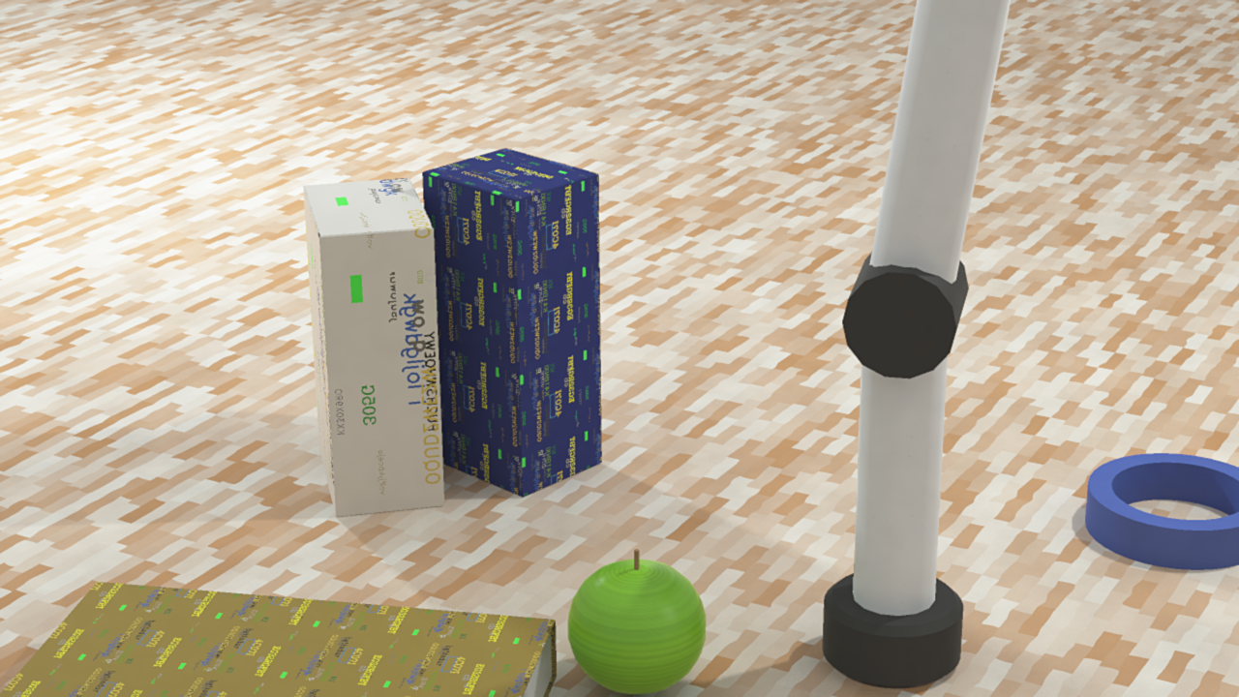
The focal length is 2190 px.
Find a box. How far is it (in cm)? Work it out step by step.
Position in the image: (517, 318)
Opposite edges: (510, 149), (514, 493)
Span in pixels = √((514 − 510)² + (493 − 149)²) = 344 px
True span ≈ 20.3 cm
Depth = focal length × true span ÷ span in pixels = 2190 × 20.3 ÷ 344 = 129.2 cm
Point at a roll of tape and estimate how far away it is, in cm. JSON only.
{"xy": [1161, 531], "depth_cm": 119.1}
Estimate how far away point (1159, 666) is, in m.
1.098
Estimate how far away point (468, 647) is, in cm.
105.5
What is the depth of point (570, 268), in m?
1.265
